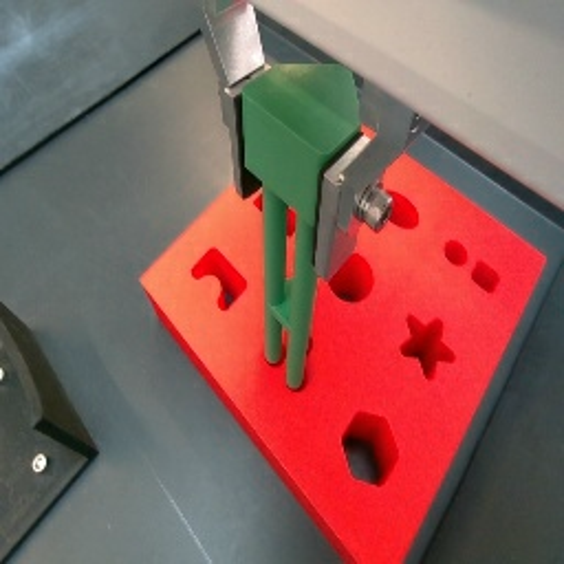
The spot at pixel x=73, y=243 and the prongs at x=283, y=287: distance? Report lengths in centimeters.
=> Just about 26.6 cm.
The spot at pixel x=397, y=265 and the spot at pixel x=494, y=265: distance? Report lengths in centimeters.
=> Just about 7.6 cm.
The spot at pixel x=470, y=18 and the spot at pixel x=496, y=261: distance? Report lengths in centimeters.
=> Just about 25.3 cm.
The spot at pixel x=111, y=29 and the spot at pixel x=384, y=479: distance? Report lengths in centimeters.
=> Just about 48.9 cm.
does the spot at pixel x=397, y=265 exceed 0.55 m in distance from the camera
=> Nope.
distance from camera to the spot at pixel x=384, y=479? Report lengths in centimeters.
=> 21.7 cm, roughly.
